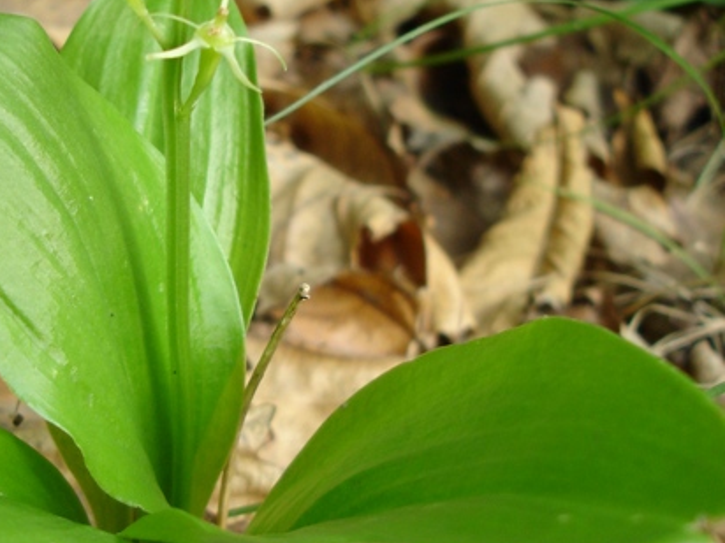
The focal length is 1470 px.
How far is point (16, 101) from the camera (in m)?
0.177
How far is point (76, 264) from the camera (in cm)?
17.9
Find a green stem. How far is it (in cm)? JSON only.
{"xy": [180, 199], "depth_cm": 17.1}
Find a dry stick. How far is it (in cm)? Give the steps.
Position in the image: (254, 390)
Edges: (217, 522), (301, 285)
Size in pixels = √((301 - 217)² + (522 - 285)²) = 251 px
Real size ≈ 3.1 cm
Distance from the camera = focal length × real size / size in pixels = 1470 × 3.1 / 251 = 18.2 cm
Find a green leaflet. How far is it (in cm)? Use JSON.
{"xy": [37, 225], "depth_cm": 17.7}
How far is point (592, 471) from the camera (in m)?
0.138
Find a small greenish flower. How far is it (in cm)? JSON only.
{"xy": [213, 48], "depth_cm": 16.2}
